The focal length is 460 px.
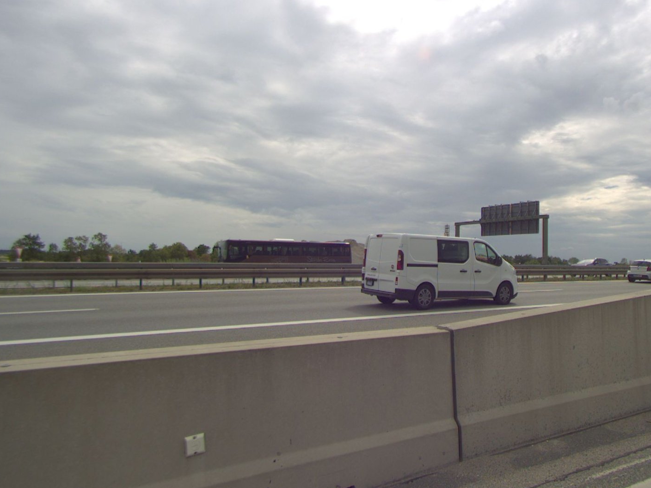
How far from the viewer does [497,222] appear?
62.3 m

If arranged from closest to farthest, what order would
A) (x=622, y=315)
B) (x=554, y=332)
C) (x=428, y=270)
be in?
(x=554, y=332)
(x=622, y=315)
(x=428, y=270)

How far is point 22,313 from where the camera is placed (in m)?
9.97

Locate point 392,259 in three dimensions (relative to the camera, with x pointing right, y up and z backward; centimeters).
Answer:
(168, -36, -1120)

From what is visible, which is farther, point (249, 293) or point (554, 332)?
point (249, 293)

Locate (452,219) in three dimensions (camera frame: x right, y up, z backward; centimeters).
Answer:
(1987, 367, -6911)

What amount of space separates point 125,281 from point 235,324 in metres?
12.7

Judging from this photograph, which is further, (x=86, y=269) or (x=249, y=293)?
(x=86, y=269)

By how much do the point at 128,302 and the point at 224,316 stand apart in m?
3.62

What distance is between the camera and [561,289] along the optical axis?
1740 cm

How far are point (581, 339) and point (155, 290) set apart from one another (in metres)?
13.4

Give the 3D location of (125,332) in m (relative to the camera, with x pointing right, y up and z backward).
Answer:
(-3.25, -1.41, -7.88)

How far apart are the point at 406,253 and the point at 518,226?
172ft

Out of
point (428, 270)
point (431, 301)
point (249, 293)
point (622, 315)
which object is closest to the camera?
point (622, 315)

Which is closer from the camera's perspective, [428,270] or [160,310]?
[160,310]

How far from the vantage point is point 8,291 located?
14.6 metres

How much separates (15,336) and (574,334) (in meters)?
8.09

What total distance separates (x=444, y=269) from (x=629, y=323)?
7722mm

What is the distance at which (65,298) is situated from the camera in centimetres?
1297

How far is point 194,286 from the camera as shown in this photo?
16.9 m

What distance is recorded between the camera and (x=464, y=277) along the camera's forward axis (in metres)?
12.4

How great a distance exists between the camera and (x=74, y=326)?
28.1 feet

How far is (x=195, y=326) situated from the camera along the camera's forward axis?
8596mm
